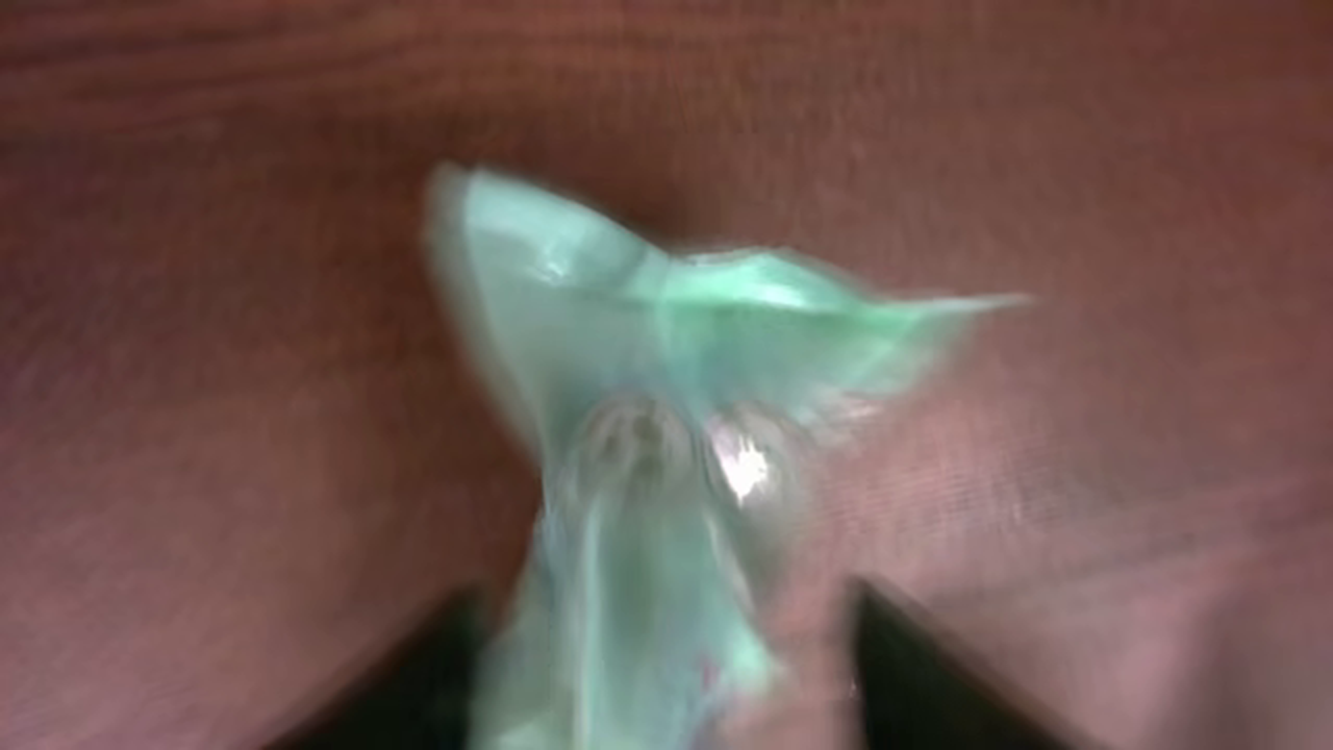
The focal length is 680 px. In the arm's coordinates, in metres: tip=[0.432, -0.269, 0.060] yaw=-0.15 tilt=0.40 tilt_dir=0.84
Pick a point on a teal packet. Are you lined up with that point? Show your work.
Teal packet: at (677, 367)
Where the gripper would land: (604, 491)
Gap right in the image ≈ 0.017 m
Gap up in the image ≈ 0.028 m
Image right, in the arm's axes = (cos(yaw), sin(yaw)) = (cos(-0.15), sin(-0.15)) = (0.989, -0.149)
Image up, in the arm's axes = (-sin(yaw), cos(yaw)) = (0.149, 0.989)
Move = gap right × image right + gap up × image up = 0.017 × (0.989, -0.149) + 0.028 × (0.149, 0.989) = (0.021, 0.025) m
Target = tip + move = (0.432, -0.269) + (0.021, 0.025) = (0.453, -0.244) m
Length of the move = √(0.021² + 0.025²) = 0.033 m
Lined up (within 0.02 m)? 0.033 ≥ 0.02, so no
